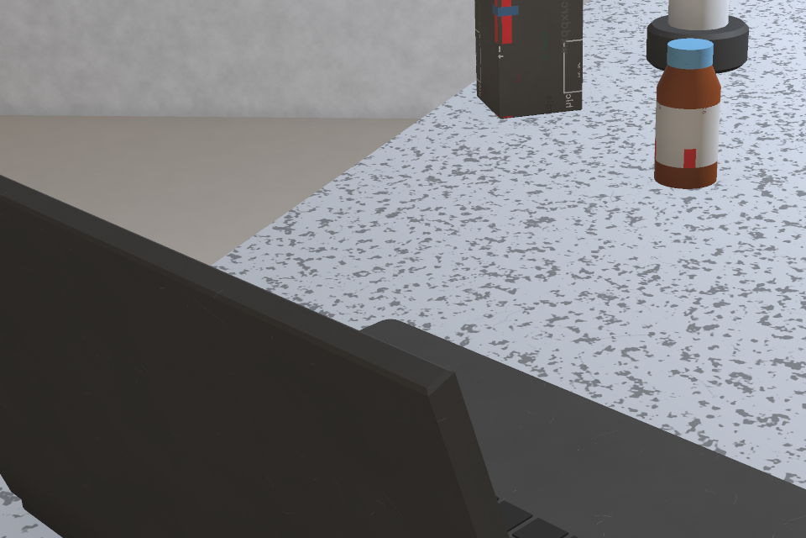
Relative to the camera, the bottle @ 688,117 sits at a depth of 93.9 centimetres.
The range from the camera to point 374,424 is 30.6 centimetres.
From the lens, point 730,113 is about 110.9 centimetres away.
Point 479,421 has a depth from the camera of 65.8 centimetres.
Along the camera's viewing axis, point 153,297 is 35.5 centimetres out.
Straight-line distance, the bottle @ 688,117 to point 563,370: 28.2 centimetres.
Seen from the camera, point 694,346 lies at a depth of 74.5 centimetres.
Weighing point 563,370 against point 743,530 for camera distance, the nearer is point 743,530.
